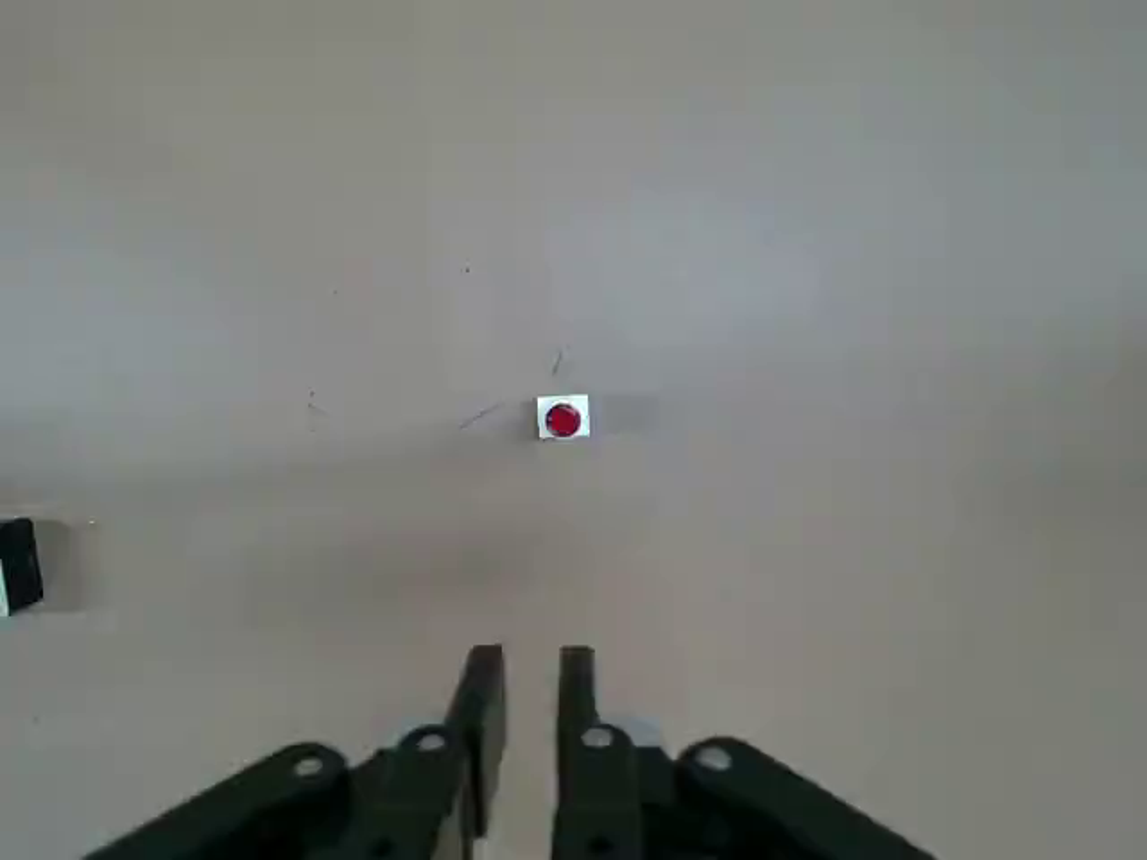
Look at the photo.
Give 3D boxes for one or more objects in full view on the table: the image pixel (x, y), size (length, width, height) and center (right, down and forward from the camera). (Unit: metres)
- white cube with red dot: [563, 416]; [0.036, 0.030, 0.083]; [-0.006, -0.009, 0.505] m

